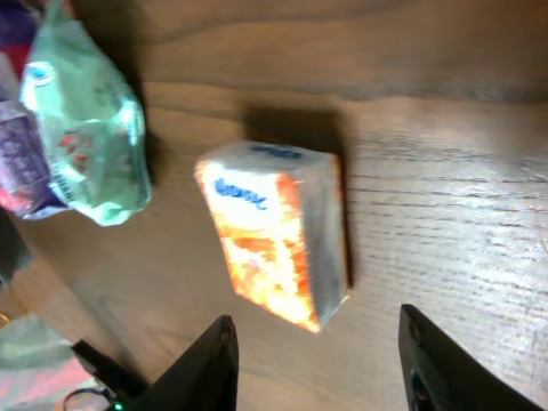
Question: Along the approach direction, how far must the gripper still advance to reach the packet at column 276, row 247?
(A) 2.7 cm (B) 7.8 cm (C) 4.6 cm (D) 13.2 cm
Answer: (C)

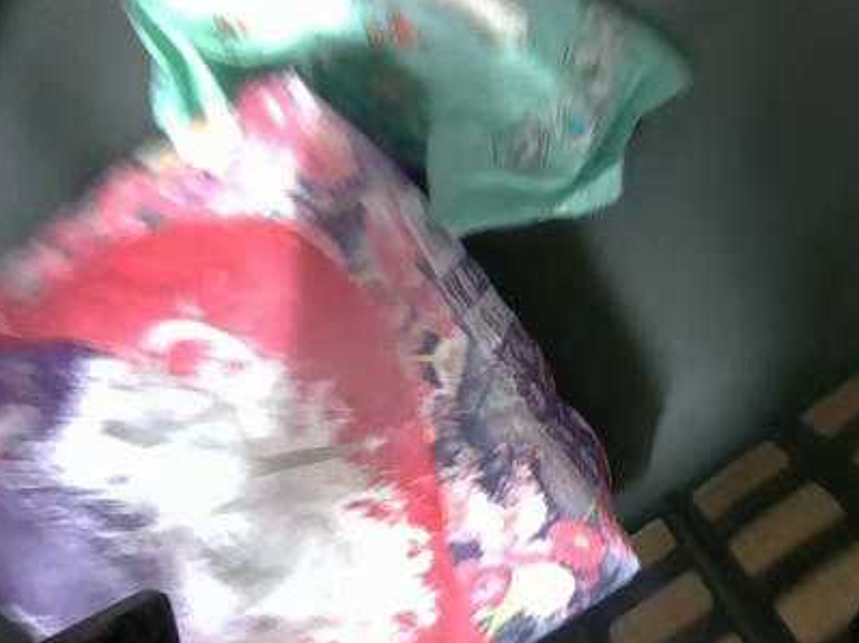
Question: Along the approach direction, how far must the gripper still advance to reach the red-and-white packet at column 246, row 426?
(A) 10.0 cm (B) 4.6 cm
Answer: (B)

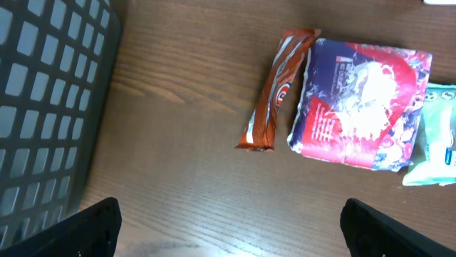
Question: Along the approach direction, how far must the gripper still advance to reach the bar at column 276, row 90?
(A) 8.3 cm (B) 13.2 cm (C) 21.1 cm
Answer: (C)

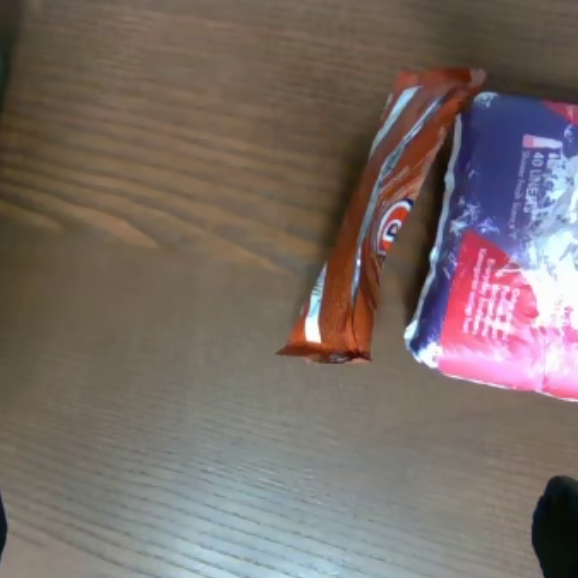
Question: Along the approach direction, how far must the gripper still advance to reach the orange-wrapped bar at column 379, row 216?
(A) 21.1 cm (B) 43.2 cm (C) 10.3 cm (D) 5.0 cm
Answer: (A)

